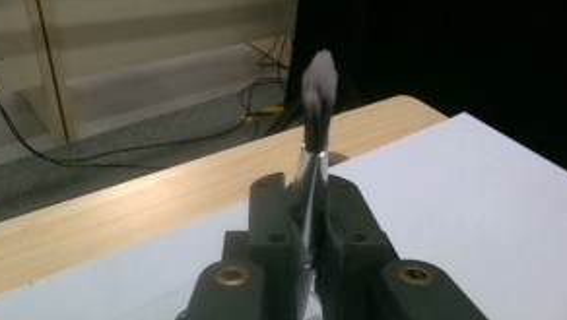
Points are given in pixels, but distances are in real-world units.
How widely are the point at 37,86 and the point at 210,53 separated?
91.4 cm

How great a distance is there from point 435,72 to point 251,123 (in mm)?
812

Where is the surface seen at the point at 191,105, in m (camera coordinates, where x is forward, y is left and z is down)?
(1.848, 0.408, -0.238)

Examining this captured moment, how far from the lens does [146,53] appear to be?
4.910 ft

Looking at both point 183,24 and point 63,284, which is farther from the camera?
point 183,24

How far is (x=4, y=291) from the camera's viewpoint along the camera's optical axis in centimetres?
32.1

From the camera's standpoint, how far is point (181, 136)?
1654mm

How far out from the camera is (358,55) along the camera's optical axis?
61.02 inches

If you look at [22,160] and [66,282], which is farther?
[22,160]

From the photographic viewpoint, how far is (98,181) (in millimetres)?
1370

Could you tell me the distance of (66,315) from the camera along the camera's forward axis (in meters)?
0.29

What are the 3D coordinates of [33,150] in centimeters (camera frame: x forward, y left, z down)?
(137.8, 84.5, -3.3)

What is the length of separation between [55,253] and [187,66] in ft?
5.50

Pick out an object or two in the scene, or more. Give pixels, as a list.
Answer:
- thin brush (317, 132)

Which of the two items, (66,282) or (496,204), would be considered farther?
(496,204)

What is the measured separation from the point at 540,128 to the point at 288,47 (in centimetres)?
129.5

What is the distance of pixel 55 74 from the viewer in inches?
50.82

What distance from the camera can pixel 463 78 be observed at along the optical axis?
3.971 ft
